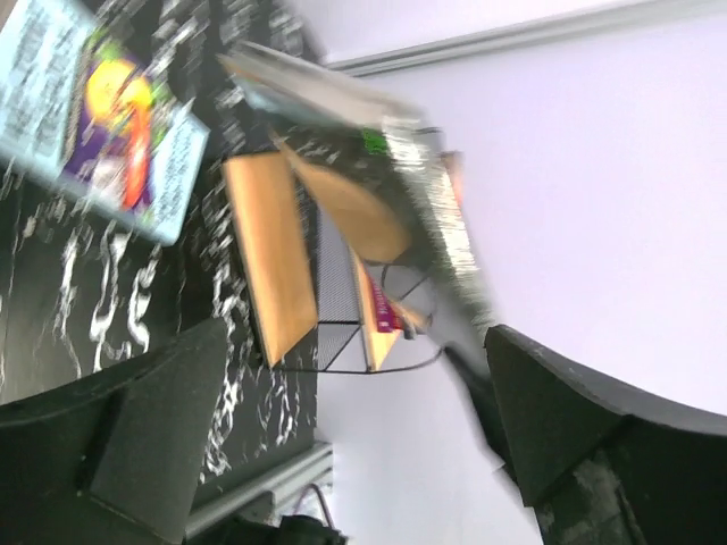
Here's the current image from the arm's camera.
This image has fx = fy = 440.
Query: What distance separates point column 345, row 443 from the camera? I need it in centimetres. Reply in plain English.
Result: Estimated at 83.0 centimeters.
Query: Point column 60, row 61 from point column 660, row 428, distance? I need it in centimetres. Reply in plain English.
Result: Straight line: 43.5 centimeters.
Query: What distance separates point column 686, row 84 from the camera? I need it in centimetres. Reply in plain English.
Result: Somewhere near 68.4 centimeters.
Query: I'd like the distance from the camera to point column 660, row 428. I need it in centimetres. Reply in plain English.
Result: Close to 6.5 centimeters.
Query: How far away from the viewer does point column 66, row 397 sit? I need it in centimetres. Reply in plain English.
Result: It's 7.9 centimeters away.
Query: If I'm looking through this camera, how far away is point column 698, row 311? I need it in centimetres. Reply in plain English.
Result: It's 65.8 centimeters away.
Query: Depth ordering question: point column 60, row 61 in front of point column 174, row 309 relative to the camera?
Result: Yes
Query: Q: distance between point column 345, row 443 and point column 686, row 84? I need it in centimetres. Reply in plain English.
Result: My estimate is 82.9 centimeters.
